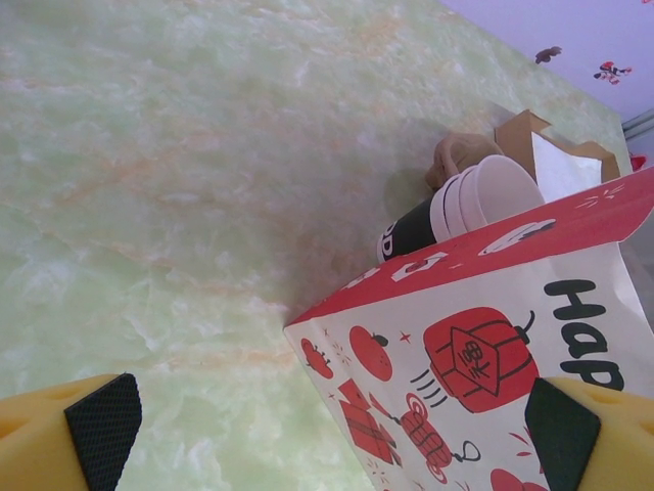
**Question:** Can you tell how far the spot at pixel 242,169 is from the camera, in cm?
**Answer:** roughly 37.2cm

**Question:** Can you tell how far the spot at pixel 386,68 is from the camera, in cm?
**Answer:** roughly 51.3cm

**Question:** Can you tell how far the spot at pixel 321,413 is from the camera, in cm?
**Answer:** roughly 34.0cm

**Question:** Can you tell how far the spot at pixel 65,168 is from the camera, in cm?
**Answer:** roughly 30.0cm

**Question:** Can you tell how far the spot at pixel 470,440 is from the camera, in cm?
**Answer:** roughly 21.2cm

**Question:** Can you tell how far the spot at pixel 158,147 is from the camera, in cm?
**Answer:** roughly 33.9cm

